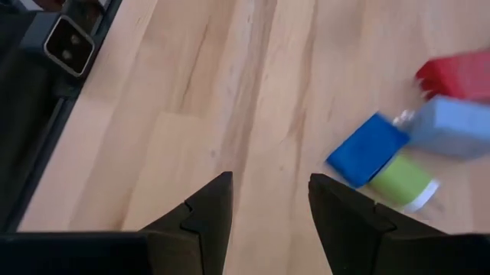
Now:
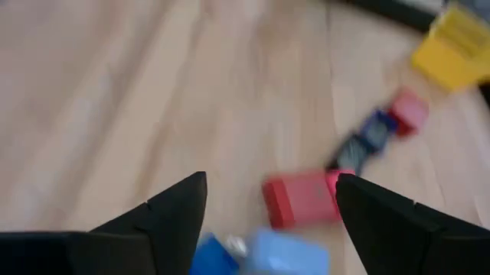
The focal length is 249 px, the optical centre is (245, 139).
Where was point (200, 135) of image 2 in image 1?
[346, 37]
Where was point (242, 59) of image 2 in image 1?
out of view
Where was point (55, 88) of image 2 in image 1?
[220, 14]
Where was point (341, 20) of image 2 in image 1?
out of view
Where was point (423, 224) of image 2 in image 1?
on the gripper
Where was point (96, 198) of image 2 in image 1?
[272, 93]
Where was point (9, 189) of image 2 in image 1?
[213, 89]
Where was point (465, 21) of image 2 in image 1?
out of view
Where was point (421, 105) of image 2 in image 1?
out of view
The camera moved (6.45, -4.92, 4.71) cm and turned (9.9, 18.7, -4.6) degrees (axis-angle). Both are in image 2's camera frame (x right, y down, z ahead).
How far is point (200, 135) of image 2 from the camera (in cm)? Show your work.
Match in image 1: (346, 37)
Lens distortion: small
Without the rotation = (346, 37) rotated by (-9.9, -18.7, 4.6) degrees = (262, 94)
Disparity in x = 262 - 200 = 62 px
Pixels from centre = 262 - 245 = 17 px
Depth = (focal length × move right - pixels from centre × move ahead) / disparity = (249 × 6.45 - 17 × 4.71) / 62 = (1606.05 - 80.07) / 62 = 1525.98 / 62 = 24.6 cm
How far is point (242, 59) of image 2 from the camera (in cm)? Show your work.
Match in image 1: out of view, so can't triangulate
Estimated depth ≈ 30.7 cm
